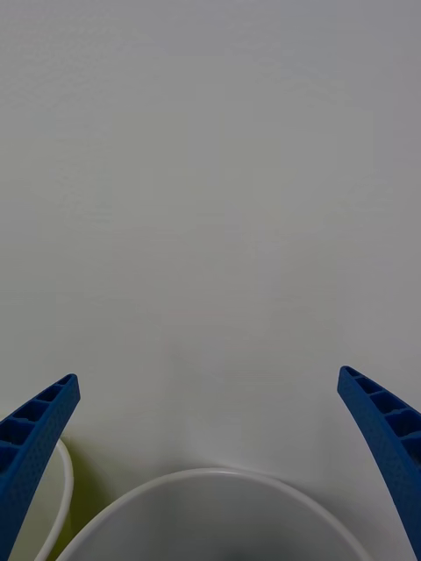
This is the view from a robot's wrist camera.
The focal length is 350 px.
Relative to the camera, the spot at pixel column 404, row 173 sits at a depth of 17 centimeters.
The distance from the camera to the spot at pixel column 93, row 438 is 32 centimeters.
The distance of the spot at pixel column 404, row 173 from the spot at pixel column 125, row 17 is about 18 centimeters.
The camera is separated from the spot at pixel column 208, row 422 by 27 centimeters.
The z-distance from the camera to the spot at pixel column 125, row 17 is 19 centimeters.
